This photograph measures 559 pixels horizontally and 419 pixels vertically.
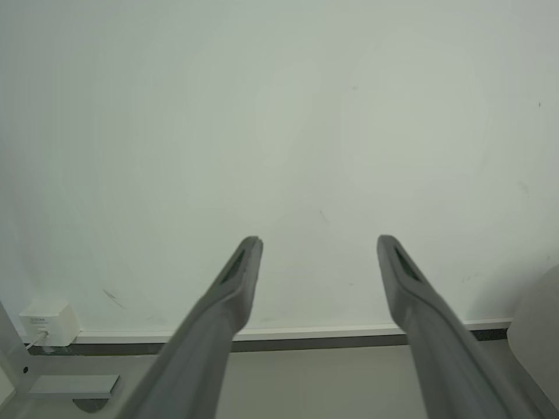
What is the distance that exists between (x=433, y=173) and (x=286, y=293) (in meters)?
0.411

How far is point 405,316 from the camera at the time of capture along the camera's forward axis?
0.250 ft

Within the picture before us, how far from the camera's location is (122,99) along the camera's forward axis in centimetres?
51.3

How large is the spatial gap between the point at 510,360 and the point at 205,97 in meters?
0.882

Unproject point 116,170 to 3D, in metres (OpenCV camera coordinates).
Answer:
(-0.301, -0.073, 0.558)

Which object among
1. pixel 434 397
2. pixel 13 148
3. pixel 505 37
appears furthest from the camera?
pixel 13 148

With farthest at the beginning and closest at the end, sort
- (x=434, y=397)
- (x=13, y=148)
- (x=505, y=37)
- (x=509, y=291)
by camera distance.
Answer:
(x=509, y=291)
(x=13, y=148)
(x=505, y=37)
(x=434, y=397)

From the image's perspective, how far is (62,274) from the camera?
25.40 inches

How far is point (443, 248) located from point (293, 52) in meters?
0.502

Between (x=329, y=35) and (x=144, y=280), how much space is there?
60.9cm

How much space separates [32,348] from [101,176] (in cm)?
46.4

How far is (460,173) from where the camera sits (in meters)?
0.529

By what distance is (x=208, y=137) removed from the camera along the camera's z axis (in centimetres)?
52.9

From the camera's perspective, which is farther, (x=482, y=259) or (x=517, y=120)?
(x=482, y=259)

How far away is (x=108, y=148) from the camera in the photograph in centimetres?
54.4

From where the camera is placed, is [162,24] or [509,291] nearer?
[162,24]

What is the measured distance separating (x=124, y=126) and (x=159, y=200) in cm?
14.2

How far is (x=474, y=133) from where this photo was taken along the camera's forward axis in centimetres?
50.1

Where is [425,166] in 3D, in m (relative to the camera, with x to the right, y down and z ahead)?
(0.285, -0.085, 0.528)

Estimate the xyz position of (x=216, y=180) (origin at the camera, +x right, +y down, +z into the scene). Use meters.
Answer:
(-0.119, -0.054, 0.556)

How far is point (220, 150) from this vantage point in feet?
1.758

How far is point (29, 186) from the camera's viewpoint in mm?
576

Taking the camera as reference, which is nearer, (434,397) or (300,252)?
(434,397)
